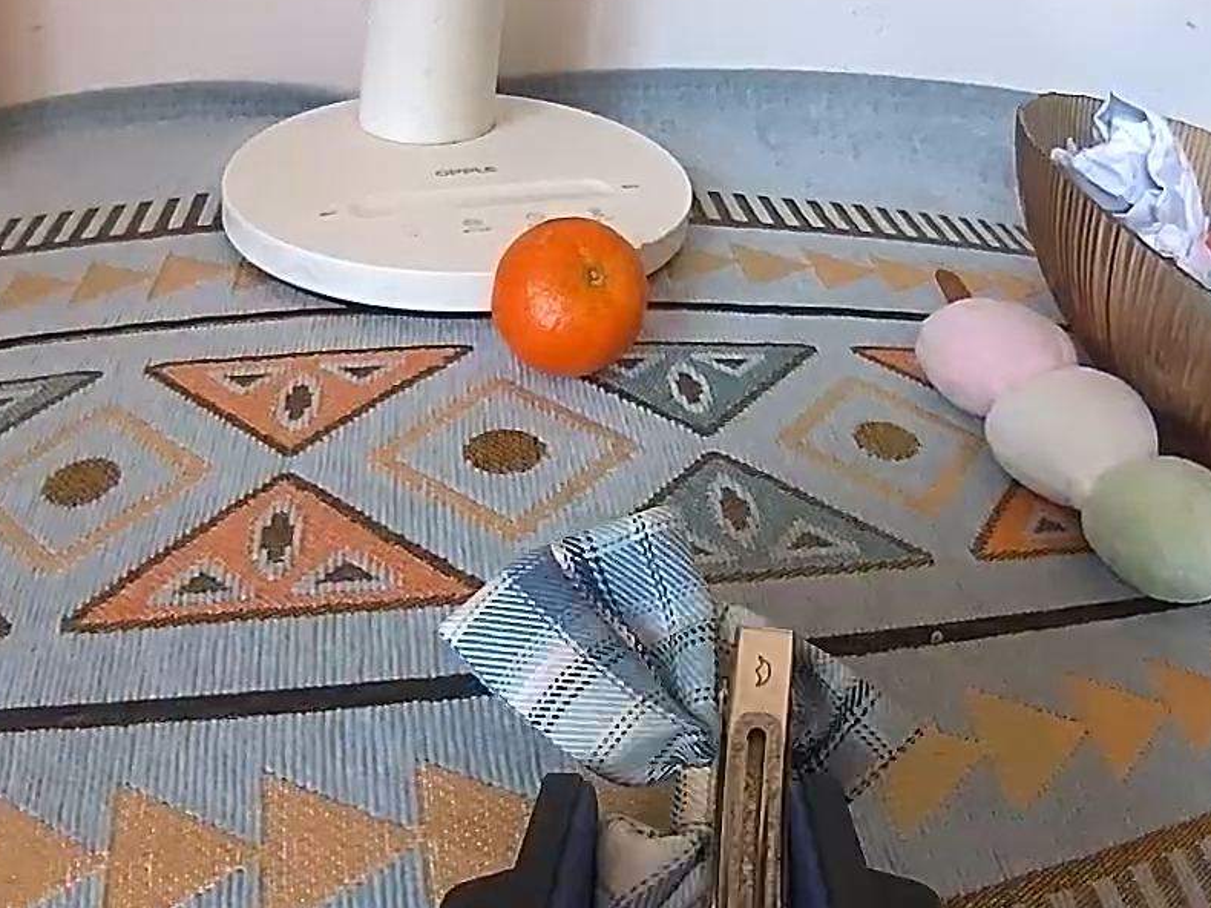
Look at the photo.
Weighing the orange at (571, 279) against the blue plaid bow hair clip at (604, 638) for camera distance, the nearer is the blue plaid bow hair clip.
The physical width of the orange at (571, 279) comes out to 0.037 meters.
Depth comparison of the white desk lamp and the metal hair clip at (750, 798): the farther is the white desk lamp.
